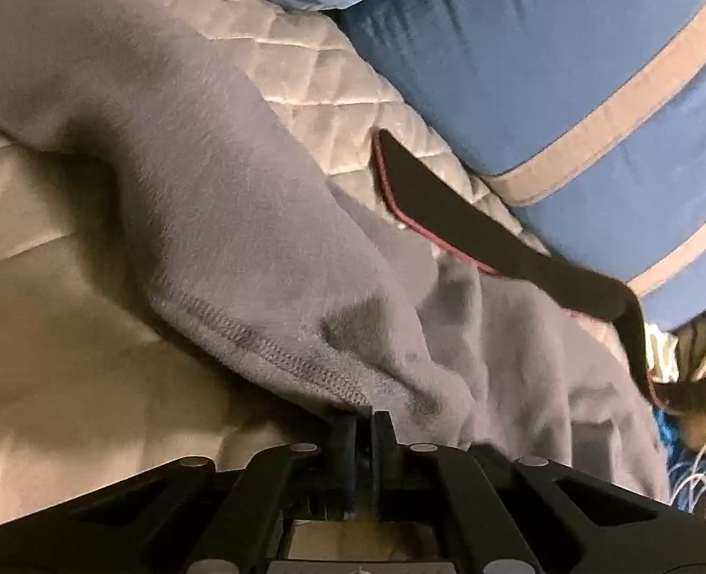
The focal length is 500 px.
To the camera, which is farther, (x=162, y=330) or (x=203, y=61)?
(x=162, y=330)

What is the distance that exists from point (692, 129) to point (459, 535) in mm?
451

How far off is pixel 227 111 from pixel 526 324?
251mm

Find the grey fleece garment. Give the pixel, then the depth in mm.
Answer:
(106, 123), 131 mm

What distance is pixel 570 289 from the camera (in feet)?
1.388

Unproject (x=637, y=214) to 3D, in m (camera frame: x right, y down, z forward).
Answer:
(0.272, -0.072, 0.422)

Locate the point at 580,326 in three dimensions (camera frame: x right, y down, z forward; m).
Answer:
(0.204, 0.034, 0.416)

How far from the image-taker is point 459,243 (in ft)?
1.091

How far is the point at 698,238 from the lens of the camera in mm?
455

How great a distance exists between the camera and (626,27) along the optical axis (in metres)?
0.298

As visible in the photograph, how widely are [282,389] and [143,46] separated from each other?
0.113 metres

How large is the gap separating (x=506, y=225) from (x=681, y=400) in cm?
40.2

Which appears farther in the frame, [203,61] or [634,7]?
[634,7]

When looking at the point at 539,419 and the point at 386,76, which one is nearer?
the point at 539,419

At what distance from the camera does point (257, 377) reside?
0.492 ft

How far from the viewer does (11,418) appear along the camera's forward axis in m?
0.110

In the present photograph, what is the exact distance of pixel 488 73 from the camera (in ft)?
1.065

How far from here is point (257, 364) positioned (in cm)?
14.9
